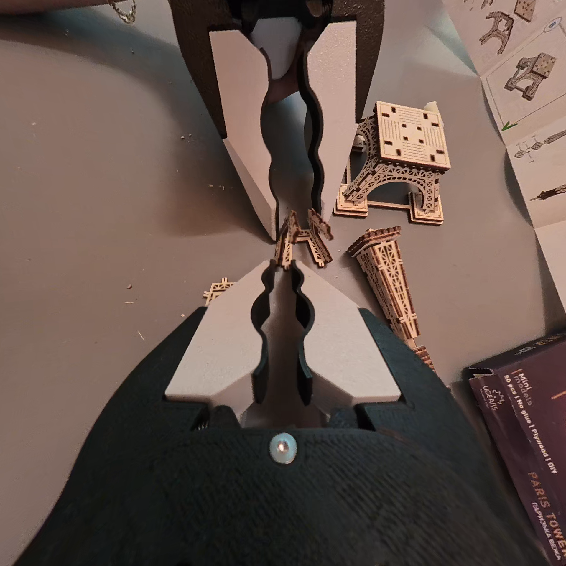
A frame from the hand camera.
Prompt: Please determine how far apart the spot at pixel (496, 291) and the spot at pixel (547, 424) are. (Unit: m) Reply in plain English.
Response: Roughly 0.082 m in a straight line.

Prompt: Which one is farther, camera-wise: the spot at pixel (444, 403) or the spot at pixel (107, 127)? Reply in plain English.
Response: The spot at pixel (107, 127) is the farther one.

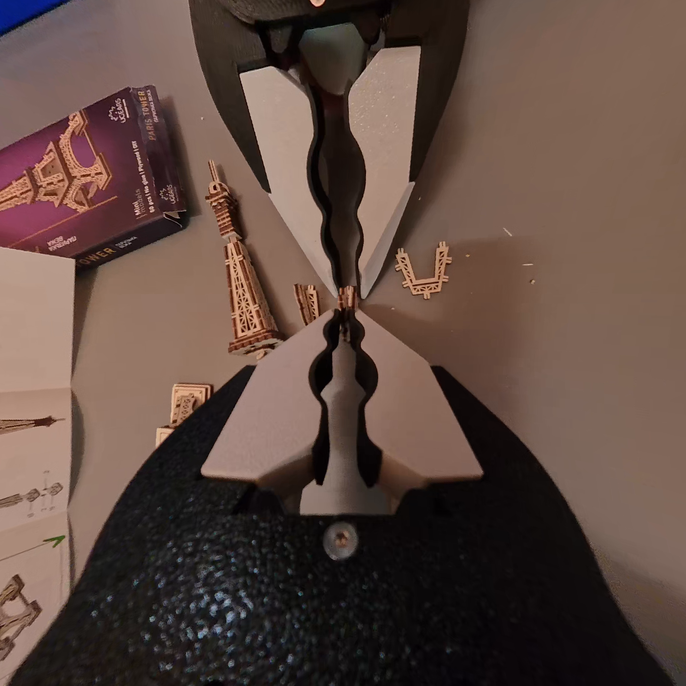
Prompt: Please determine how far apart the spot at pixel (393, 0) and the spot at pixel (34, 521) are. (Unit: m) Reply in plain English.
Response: Roughly 0.314 m in a straight line.

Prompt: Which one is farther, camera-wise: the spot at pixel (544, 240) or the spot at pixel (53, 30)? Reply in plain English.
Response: The spot at pixel (53, 30) is the farther one.

